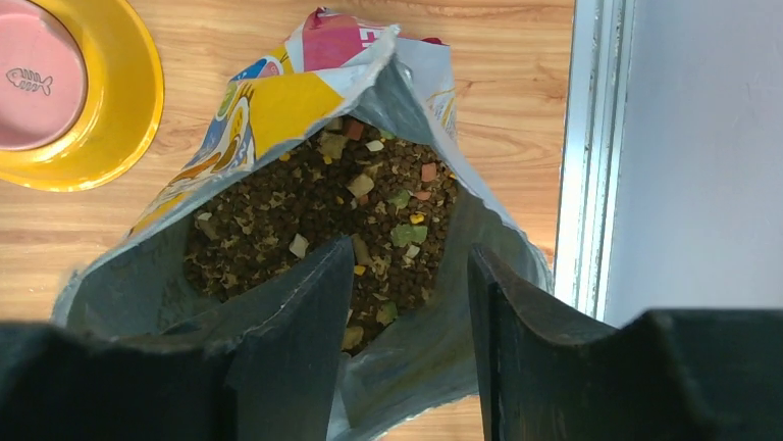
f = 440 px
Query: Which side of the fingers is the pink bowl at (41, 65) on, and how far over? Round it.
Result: Left 0.34 meters
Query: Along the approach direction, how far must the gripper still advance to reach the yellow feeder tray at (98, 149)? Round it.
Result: 0.20 meters
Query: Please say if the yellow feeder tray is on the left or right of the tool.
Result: Left
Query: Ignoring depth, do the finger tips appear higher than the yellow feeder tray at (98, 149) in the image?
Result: No
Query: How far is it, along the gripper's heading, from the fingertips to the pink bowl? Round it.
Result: 0.26 meters
